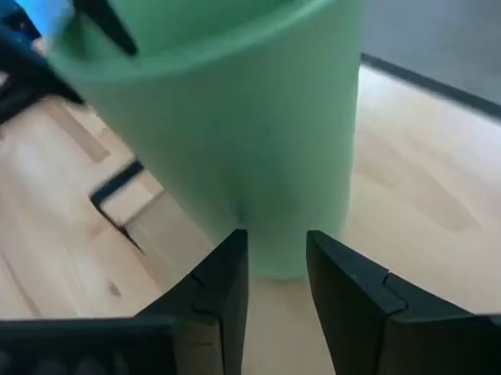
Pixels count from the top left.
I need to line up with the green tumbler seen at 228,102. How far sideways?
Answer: 1.6 cm to the left
